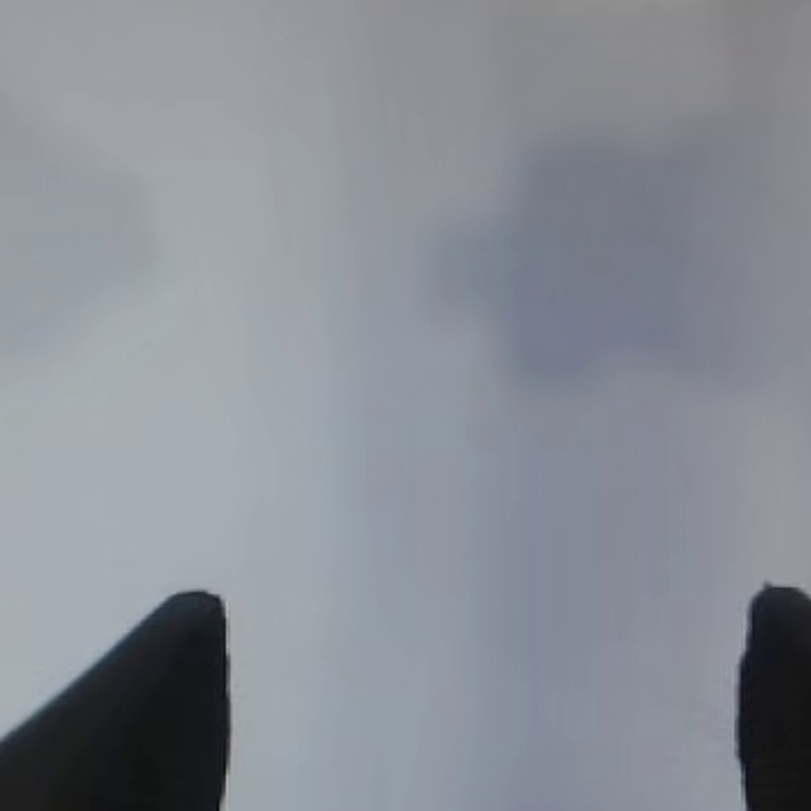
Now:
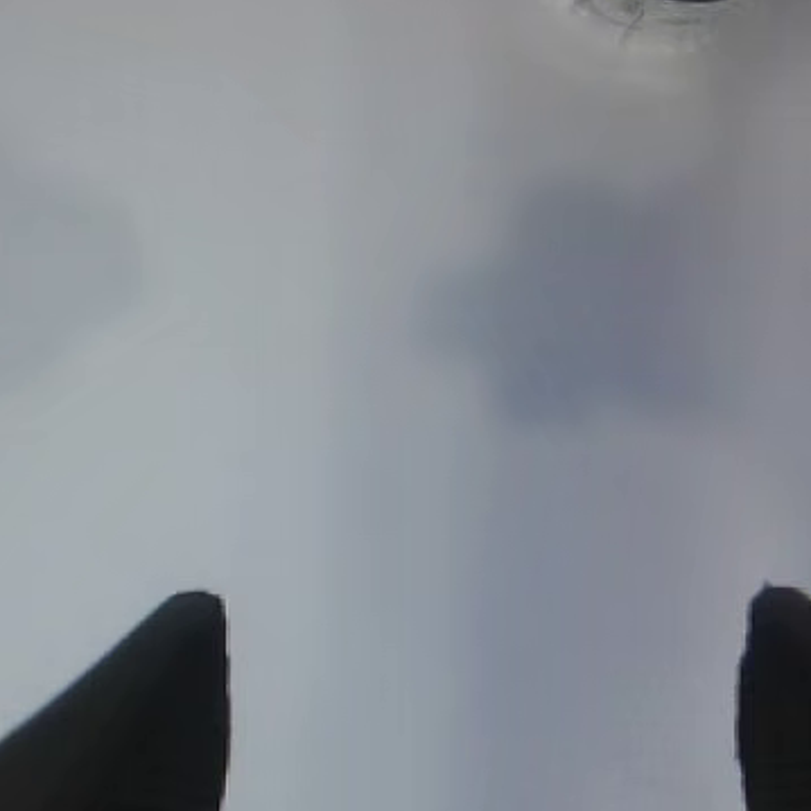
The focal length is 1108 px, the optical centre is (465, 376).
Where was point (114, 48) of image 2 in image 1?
out of view
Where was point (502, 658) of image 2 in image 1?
[526, 579]
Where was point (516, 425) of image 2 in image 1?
[539, 345]
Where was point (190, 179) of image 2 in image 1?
[204, 92]
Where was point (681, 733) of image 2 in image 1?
[705, 653]
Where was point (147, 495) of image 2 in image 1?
[167, 416]
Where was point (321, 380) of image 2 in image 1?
[341, 299]
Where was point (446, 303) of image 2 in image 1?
[467, 220]
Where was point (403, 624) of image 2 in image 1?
[425, 545]
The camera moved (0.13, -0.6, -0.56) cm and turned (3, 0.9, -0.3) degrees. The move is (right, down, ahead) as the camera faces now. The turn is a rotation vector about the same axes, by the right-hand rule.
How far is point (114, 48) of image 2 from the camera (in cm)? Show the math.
In image 1: out of view, so can't triangulate
Depth by eye ≈ 28.9 cm
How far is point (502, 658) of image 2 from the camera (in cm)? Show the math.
In image 1: (526, 579)
Lens distortion: small
Corrected for the turn = (526, 579) rotated by (-3, -0.9, 0.3) degrees = (508, 640)
Disparity in y = 640 − 658 = -18 px
Pixels from centre = 640 − 376 = 264 px
Depth = (focal length × move down − pixels from centre × move ahead) / disparity = (1108 × (-0.6) − 264 × (-0.56)) / (-18) = (-664.8 − (-147.84)) / (-18) = -516.96 / (-18) = 28.7 cm
